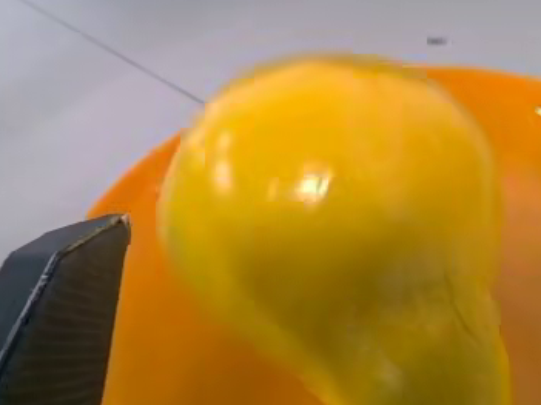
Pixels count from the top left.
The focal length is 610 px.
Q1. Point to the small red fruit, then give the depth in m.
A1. Not visible.

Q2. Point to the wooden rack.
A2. Not found.

